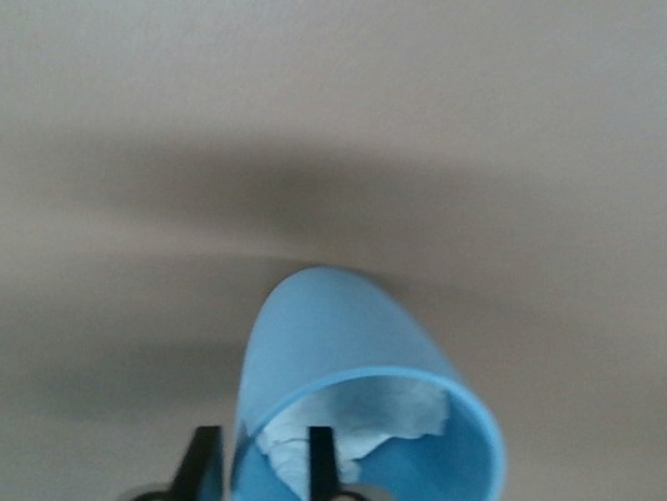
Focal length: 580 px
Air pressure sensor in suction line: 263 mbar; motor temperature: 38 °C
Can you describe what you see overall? A light blue cup lies on its side on a plain, greyish-beige surface, with its open end towards me. There is something pale and crumpled inside it, like tissue or cloth. My two dark gripper fingers are at the bottom of the view near the cup's rim, and soft shadows fall across the surface.
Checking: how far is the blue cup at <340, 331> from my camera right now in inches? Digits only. 7.3
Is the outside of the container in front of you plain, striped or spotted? Plain
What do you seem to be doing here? Reaching to grip a cup
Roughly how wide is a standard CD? A standard CD is about 12 centimetres across.
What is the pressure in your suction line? 263 mbar
